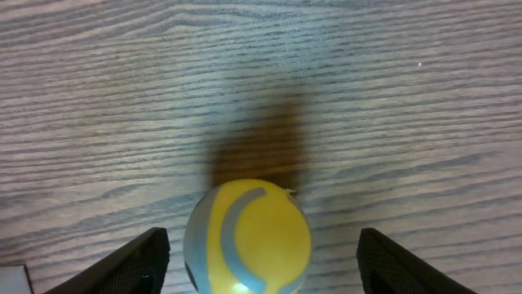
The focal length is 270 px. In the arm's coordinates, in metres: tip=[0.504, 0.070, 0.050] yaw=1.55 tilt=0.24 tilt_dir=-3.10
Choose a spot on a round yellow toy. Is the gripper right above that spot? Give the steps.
Round yellow toy: at (247, 241)
Going straight down, the gripper lands at: (258, 240)
Error right in the image ≈ -0.004 m
Error up in the image ≈ 0.000 m
Image right, in the arm's axes = (cos(yaw), sin(yaw)) = (cos(1.55), sin(1.55)) = (0.021, 1.000)
Image up, in the arm's axes = (-sin(yaw), cos(yaw)) = (-1.000, 0.021)
Move = error right × image right + error up × image up = -0.004 × (0.021, 1.000) + 0.000 × (-1.000, 0.021) = (0.000, -0.004) m
Target = tip + move = (0.504, 0.070) + (0.000, -0.004) = (0.504, 0.066) m
Distance to move = √(0.000² + (-0.004)²) = 0.004 m
Lined up (within 0.02 m)? 0.004 < 0.02, so yes
